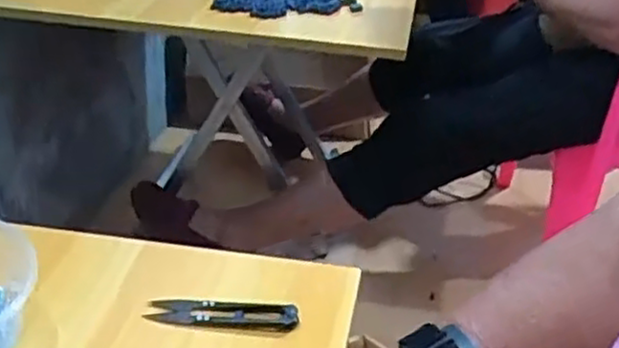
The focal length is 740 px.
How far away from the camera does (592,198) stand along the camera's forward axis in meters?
1.15

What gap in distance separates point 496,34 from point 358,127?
430 millimetres

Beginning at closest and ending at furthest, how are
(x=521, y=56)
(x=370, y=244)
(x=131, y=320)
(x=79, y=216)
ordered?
1. (x=131, y=320)
2. (x=79, y=216)
3. (x=521, y=56)
4. (x=370, y=244)

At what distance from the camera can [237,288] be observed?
20.96 inches

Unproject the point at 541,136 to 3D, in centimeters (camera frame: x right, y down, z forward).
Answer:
(35.8, -5.8, 112.8)

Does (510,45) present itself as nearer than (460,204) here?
Yes

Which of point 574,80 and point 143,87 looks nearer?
point 574,80

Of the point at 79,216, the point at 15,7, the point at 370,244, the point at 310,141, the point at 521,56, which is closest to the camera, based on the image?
the point at 15,7

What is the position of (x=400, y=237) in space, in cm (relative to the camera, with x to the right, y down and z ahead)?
(18.4, 12.8, 148.9)

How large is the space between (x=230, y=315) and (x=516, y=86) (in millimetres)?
716

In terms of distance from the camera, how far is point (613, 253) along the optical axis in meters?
0.34

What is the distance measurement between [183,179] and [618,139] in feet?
2.55

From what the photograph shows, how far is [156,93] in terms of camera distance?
167.9cm

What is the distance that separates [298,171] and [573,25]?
704 millimetres

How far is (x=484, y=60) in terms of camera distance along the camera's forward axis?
131.0 cm

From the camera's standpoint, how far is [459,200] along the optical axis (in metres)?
1.56

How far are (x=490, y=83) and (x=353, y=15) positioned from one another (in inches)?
10.38

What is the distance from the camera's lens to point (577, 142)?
1.15 m

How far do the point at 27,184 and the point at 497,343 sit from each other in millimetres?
935

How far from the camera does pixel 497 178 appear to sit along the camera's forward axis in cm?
163.4

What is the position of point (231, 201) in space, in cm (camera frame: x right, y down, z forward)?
(-14.9, 5.2, 143.0)

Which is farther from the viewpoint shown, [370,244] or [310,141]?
[310,141]

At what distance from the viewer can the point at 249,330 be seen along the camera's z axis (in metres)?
0.51
